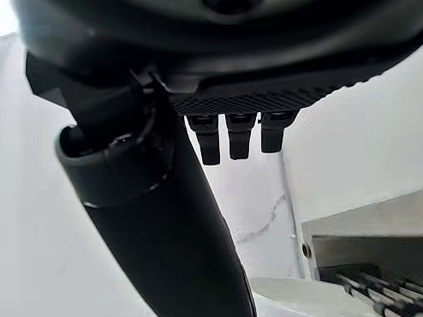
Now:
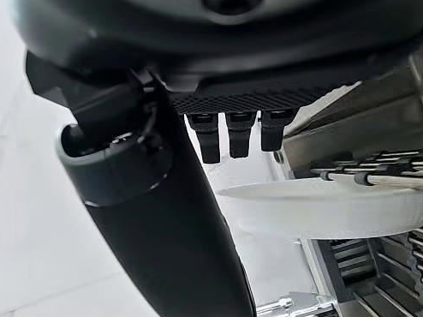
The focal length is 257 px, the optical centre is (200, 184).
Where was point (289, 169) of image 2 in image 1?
[316, 266]
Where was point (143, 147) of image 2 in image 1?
on the gripper
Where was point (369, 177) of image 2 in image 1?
[386, 311]
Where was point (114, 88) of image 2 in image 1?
on the gripper
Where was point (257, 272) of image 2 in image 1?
out of view
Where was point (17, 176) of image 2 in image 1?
[66, 207]
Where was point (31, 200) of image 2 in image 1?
[70, 231]
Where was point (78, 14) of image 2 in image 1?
on the gripper
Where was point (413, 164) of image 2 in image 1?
out of view
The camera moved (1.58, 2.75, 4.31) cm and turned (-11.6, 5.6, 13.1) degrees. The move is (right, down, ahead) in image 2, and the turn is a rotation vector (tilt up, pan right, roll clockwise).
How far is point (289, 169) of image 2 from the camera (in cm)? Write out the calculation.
Match in image 1: (316, 266)
Lens distortion: small
Without the rotation = (316, 266) rotated by (11.6, -5.6, -13.1) degrees = (293, 187)
Shift in y = 187 − 169 = 18 px
Pixels from centre = 187 − 184 = 3 px
Depth = (focal length × move down − pixels from centre × move ahead) / shift = (257 × 2.75 − 3 × 4.31) / 18 = (706.75 − 12.93) / 18 = 693.82 / 18 = 38.5 cm
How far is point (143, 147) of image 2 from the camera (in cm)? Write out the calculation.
Match in image 1: it moves with the camera, so can't triangulate
Depth ≈ 5.5 cm
